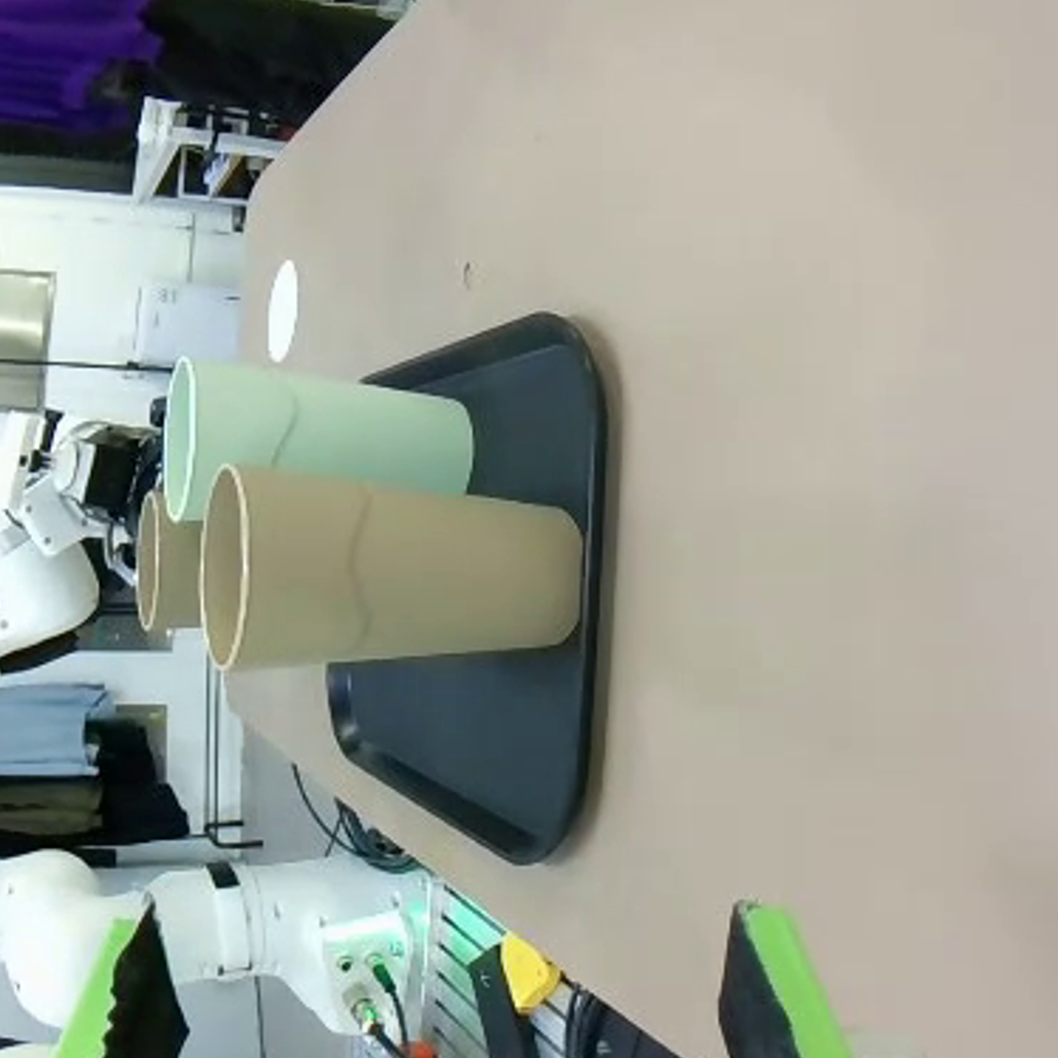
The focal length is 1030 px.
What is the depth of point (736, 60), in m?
0.344
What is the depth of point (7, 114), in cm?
216.1
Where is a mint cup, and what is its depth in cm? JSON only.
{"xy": [236, 417], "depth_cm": 48.5}
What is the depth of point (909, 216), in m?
0.280
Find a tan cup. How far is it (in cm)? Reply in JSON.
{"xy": [323, 567], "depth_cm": 39.1}
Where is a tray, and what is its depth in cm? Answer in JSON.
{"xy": [482, 736], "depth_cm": 54.4}
